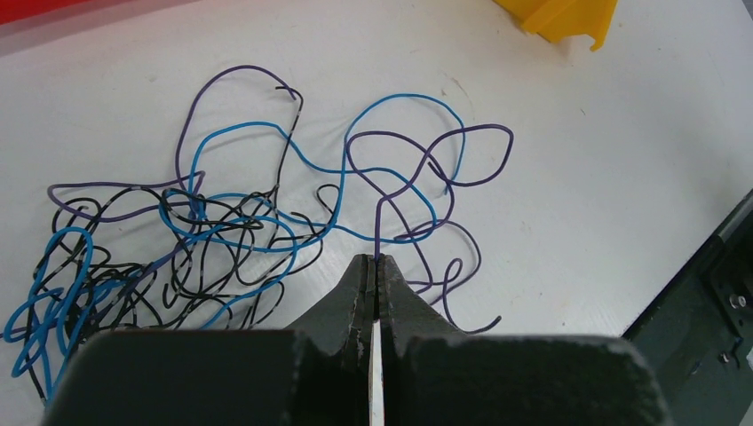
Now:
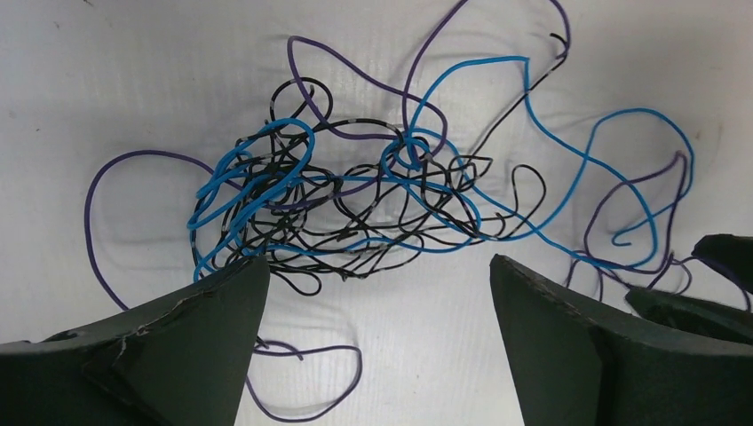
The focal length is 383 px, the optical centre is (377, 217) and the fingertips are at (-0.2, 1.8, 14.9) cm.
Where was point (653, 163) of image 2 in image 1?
[431, 126]
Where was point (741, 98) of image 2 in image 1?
[450, 57]
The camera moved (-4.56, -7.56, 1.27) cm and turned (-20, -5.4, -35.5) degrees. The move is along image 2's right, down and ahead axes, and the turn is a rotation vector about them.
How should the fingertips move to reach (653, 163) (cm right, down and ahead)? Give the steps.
Same point in image 1: (431, 126)
Lens distortion: small
Corrected for the turn = (431, 126) rotated by (20, 5.4, 35.5) degrees = (572, 43)
Disparity in y = 43 - 163 = -120 px
Pixels from centre = 43 - 217 = -174 px
Depth = (focal length * move down - pixels from centre * move ahead) / disparity = (383 * (-7.56) - (-174) * 1.27) / (-120) = (-2895.48 - (-220.98)) / (-120) = -2674.5 / (-120) = 22.3 cm
Right of the camera: about 16.5 cm
Down from the camera: about -3.2 cm
Offset = (right, down, depth) - fingertips = (16.5, -3.2, 22.3) - (-0.2, 1.8, 14.9) = (16.7, -5.0, 7.4) cm
Between the fingers? no
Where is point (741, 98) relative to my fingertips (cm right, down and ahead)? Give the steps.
Same point in image 1: (450, 57)
Lens distortion: small
Corrected for the turn = (450, 57) rotated by (20, 5.4, 35.5) degrees = (654, -22)
Disparity in y = -22 - 98 = -120 px
Pixels from centre = -22 - 217 = -239 px
Depth = (focal length * move down - pixels from centre * move ahead) / disparity = (383 * (-7.56) - (-239) * 1.27) / (-120) = (-2895.48 - (-303.53)) / (-120) = -2591.95 / (-120) = 21.6 cm
Right of the camera: about 21.1 cm
Down from the camera: about -6.9 cm
Offset = (right, down, depth) - fingertips = (21.1, -6.9, 21.6) - (-0.2, 1.8, 14.9) = (21.3, -8.7, 6.7) cm
Between the fingers? no
